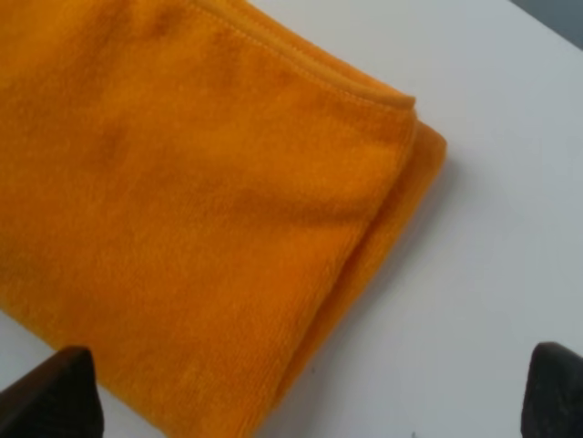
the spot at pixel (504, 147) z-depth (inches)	9.3
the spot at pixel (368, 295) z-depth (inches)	8.9
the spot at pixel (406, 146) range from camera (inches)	8.8
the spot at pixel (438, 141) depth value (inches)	8.9
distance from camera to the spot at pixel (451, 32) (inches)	9.5
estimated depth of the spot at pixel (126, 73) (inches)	9.1
